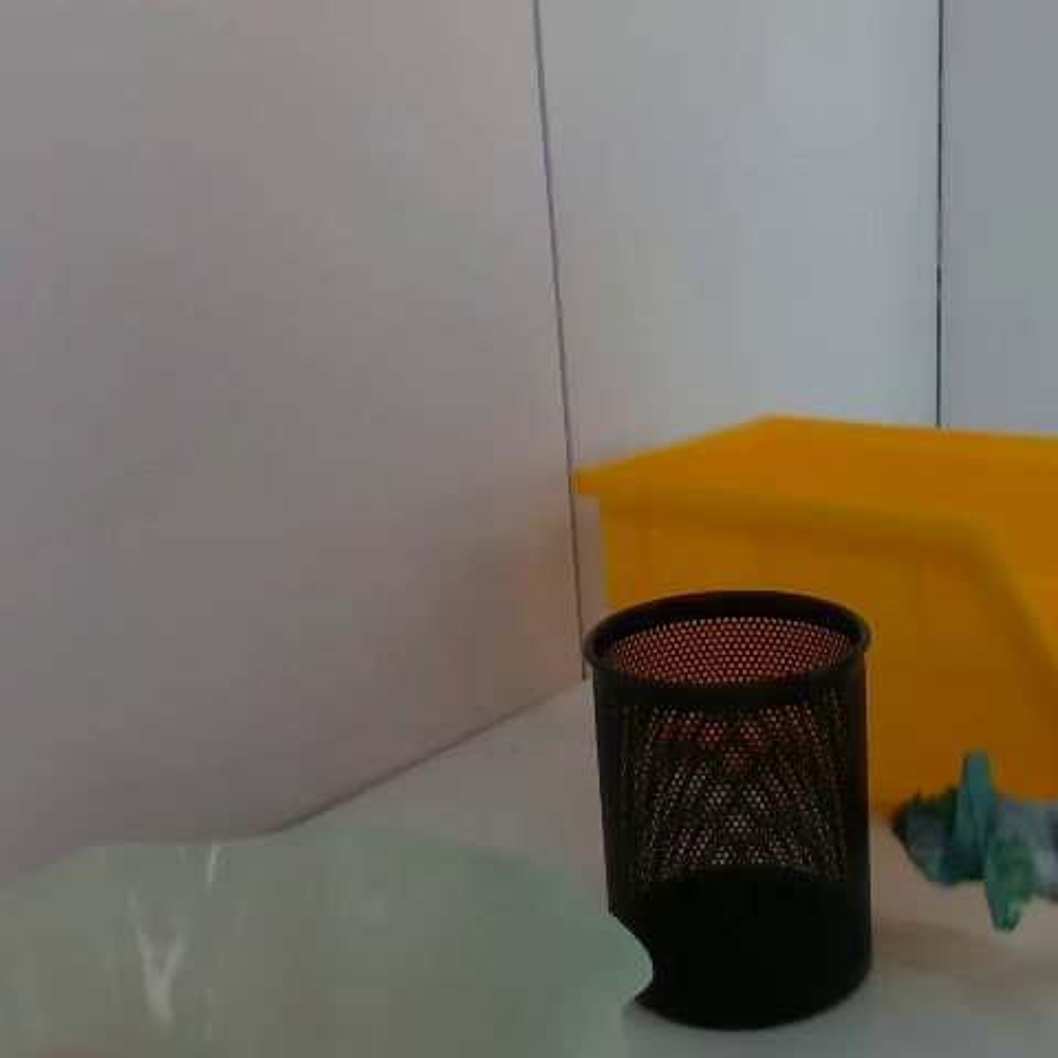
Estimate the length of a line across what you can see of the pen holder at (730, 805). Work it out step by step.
True span ≈ 7.6 cm
Edges: (601, 811), (866, 809)
Span in pixels = √((866 - 601)² + (811 - 809)²) = 265 px
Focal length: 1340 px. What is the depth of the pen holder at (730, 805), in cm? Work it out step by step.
Distance from the camera = focal length · true span / span in pixels = 1340 · 7.6 / 265 = 38.4 cm
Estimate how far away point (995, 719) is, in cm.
45.3
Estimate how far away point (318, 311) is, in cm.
49.7
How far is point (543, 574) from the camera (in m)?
0.62
